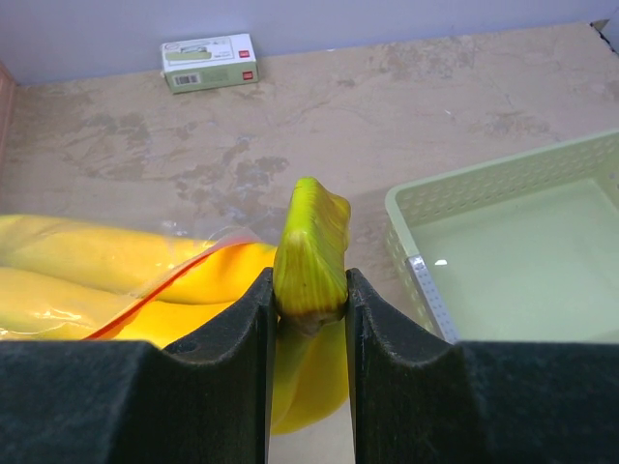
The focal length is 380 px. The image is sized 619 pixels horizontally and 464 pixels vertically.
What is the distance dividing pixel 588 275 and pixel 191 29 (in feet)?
1.762

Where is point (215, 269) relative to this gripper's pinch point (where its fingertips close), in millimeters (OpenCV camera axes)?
(-46, -1, 29)

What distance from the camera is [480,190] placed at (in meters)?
0.377

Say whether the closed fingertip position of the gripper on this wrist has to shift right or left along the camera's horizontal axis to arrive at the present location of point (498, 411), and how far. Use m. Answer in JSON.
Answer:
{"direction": "right", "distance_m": 0.016}

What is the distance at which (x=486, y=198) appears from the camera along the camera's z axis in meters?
0.398

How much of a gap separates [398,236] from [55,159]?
0.395 m

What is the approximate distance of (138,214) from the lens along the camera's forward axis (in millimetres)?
401

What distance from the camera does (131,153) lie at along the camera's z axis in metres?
0.437

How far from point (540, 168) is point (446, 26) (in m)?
0.288

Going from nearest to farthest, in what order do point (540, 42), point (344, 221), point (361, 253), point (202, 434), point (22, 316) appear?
point (202, 434)
point (344, 221)
point (22, 316)
point (361, 253)
point (540, 42)

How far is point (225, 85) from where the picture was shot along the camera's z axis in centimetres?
48.5

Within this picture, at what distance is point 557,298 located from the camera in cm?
37.2

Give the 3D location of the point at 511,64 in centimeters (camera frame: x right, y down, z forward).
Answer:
(27.5, -24.4, 53.0)

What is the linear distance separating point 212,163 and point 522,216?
0.351m

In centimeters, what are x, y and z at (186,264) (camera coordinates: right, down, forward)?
(-6.2, 1.3, 18.1)

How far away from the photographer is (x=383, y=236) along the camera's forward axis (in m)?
0.398

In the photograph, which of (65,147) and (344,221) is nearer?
(344,221)

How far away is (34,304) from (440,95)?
1.604 ft

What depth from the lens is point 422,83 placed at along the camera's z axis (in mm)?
505

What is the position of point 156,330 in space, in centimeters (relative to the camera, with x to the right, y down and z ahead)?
(-6.9, 4.0, 16.4)

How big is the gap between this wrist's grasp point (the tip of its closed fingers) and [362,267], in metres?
0.237

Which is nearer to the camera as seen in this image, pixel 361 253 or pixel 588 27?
pixel 361 253

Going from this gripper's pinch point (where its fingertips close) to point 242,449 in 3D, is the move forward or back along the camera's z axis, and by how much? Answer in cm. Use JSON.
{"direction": "back", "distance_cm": 7.5}

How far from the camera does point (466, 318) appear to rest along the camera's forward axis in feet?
1.182

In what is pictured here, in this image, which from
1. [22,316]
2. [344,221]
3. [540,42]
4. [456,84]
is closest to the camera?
[344,221]

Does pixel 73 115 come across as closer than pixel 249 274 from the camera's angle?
No

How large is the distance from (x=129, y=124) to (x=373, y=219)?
0.316 meters
